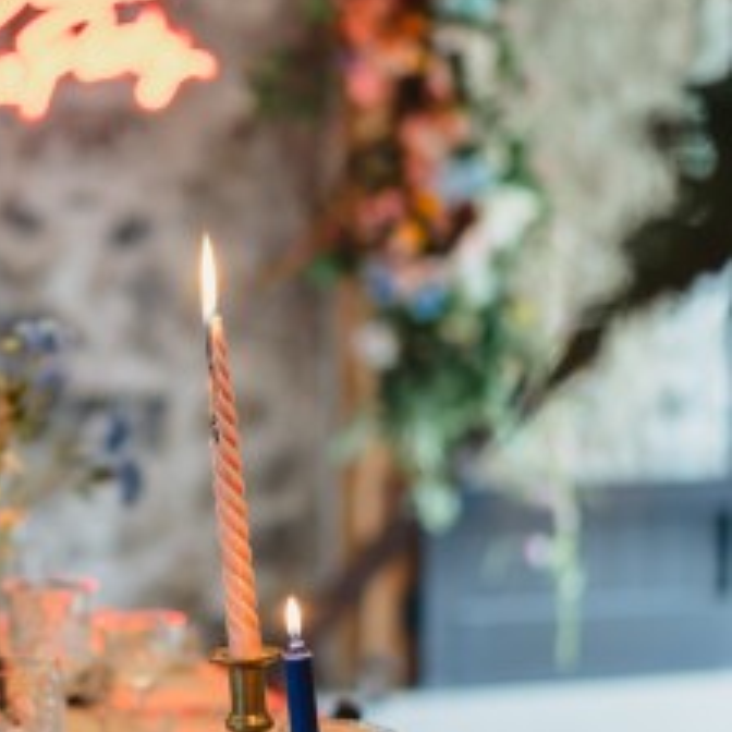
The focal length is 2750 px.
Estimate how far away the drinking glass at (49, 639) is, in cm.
367.6
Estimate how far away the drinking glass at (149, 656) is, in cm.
369.9
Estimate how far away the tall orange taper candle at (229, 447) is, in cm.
228.5
